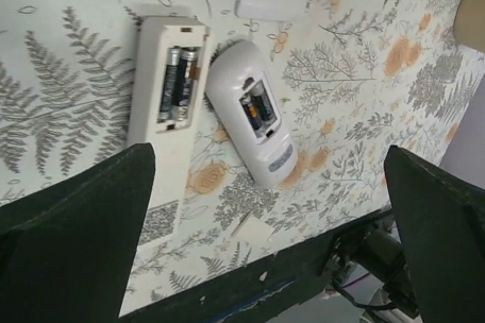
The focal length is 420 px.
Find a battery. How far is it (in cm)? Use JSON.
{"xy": [173, 52], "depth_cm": 21.7}
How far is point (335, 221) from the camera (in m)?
0.537
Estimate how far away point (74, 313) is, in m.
0.090
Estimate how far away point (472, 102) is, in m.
0.795
